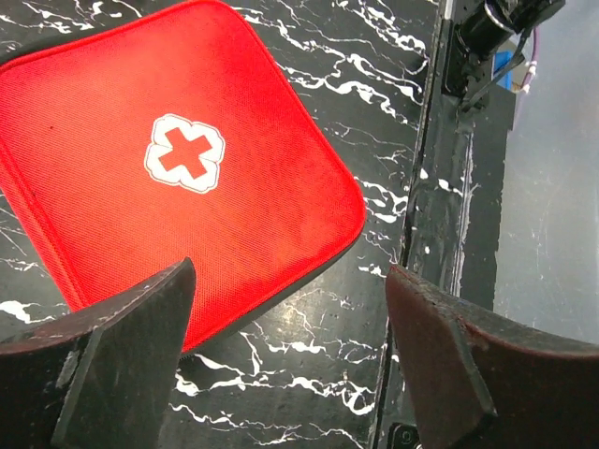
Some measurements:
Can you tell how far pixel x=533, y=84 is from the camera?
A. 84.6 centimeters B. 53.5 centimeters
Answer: B.
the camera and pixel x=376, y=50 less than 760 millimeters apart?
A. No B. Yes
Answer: B.
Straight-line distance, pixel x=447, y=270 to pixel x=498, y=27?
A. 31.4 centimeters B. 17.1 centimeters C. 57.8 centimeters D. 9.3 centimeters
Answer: A.
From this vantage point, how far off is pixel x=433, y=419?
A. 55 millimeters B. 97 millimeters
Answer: B.
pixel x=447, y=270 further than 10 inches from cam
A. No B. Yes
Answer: B.
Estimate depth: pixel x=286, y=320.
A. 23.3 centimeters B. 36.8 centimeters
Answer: B.
